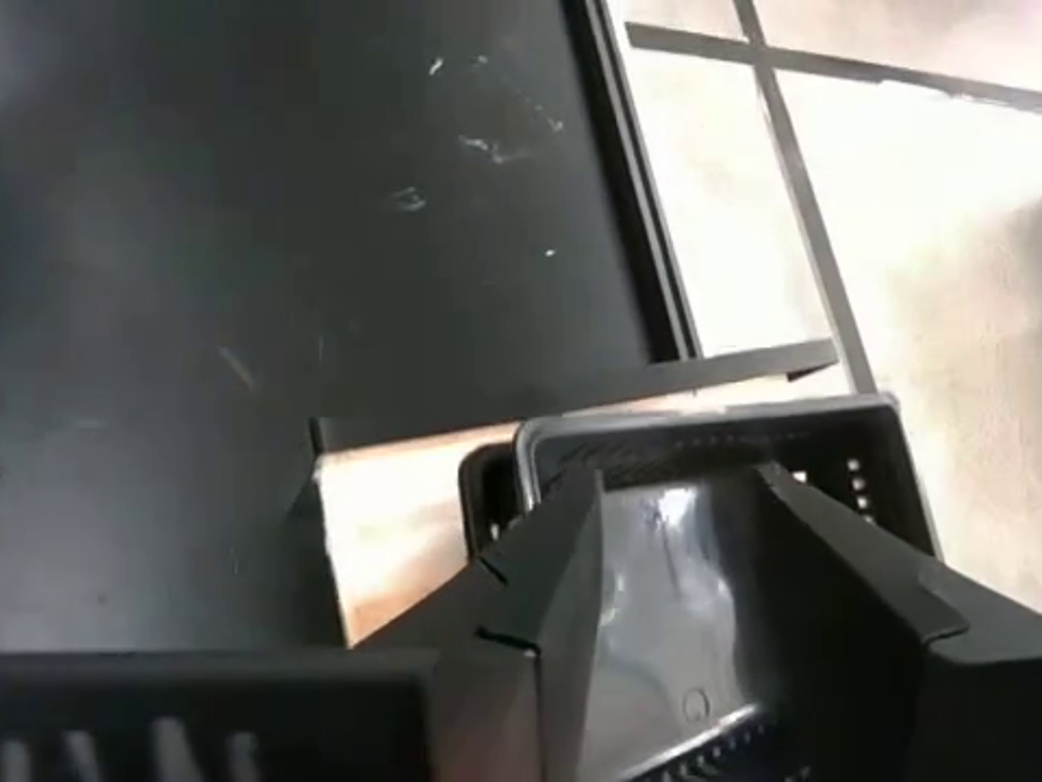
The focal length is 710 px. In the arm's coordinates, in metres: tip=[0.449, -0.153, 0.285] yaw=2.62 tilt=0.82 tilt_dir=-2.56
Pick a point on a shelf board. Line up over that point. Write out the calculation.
Shelf board: pixel (391, 522)
Where the gripper would land: (396, 606)
Offset right in the image: about -0.026 m
Offset up in the image: about 0.017 m
Image right, in the arm's axes = (cos(yaw), sin(yaw)) = (cos(2.62), sin(2.62)) = (-0.867, 0.498)
Image up, in the arm's axes = (-sin(yaw), cos(yaw)) = (-0.498, -0.867)
Move = offset right * image right + offset up * image up = -0.026 * (-0.867, 0.498) + 0.017 * (-0.498, -0.867) = (0.014, -0.028) m
Target = tip + move = (0.449, -0.153) + (0.014, -0.028) = (0.463, -0.181) m
Length of the move = sqrt(0.014^2 + (-0.028)^2) = 0.031 m
Lined up before the move (within 0.02 m)? 0.031 >= 0.02, so no
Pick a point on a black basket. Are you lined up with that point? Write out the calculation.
Black basket: pixel (875, 470)
Where the gripper would land: (396, 606)
Offset right in the image: about 0.129 m
Offset up in the image: about 0.039 m
Image right, in the arm's axes = (cos(yaw), sin(yaw)) = (cos(2.62), sin(2.62)) = (-0.867, 0.498)
Image up, in the arm's axes = (-sin(yaw), cos(yaw)) = (-0.498, -0.867)
Move = offset right * image right + offset up * image up = 0.129 * (-0.867, 0.498) + 0.039 * (-0.498, -0.867) = (-0.131, 0.030) m
Target = tip + move = (0.449, -0.153) + (-0.131, 0.030) = (0.318, -0.123) m
Length of the move = sqrt((-0.131)^2 + 0.030^2) = 0.134 m
Lined up (within 0.02 m)? 0.134 >= 0.02, so no
